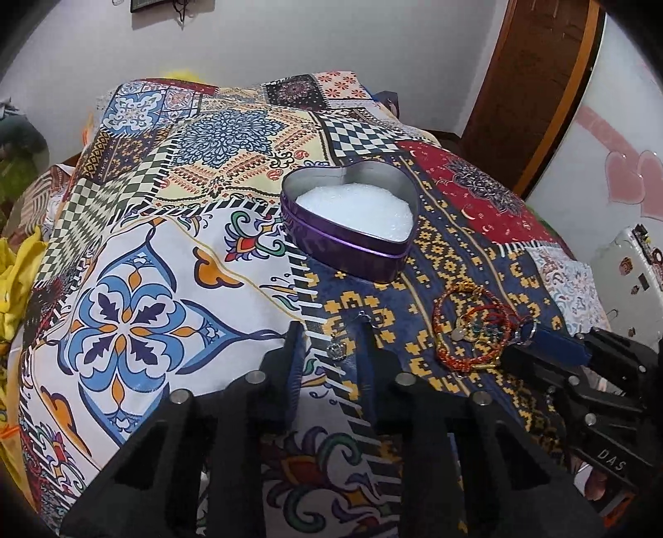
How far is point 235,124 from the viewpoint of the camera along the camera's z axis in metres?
0.246

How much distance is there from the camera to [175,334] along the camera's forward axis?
0.095 metres

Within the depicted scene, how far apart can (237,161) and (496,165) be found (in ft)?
6.487

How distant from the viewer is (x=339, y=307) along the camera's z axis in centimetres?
14.4

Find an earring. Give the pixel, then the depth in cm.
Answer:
[336, 351], 12.4 cm

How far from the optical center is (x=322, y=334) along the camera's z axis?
0.130 metres

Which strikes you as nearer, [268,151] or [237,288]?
[237,288]

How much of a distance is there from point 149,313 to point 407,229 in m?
0.149

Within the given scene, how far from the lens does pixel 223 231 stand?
156 millimetres

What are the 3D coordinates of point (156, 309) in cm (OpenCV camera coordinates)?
(-8.6, 2.1, 10.1)

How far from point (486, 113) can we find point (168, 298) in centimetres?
219.4

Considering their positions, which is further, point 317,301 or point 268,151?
point 268,151

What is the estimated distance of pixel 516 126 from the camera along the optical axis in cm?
123.2

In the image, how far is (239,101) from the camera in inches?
16.32

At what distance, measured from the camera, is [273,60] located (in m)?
0.962

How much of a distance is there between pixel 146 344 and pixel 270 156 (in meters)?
0.205

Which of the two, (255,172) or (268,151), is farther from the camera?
(268,151)

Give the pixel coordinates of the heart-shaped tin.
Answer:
[352, 219]

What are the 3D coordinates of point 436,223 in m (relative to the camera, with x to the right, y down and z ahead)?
(0.087, -0.036, 0.198)
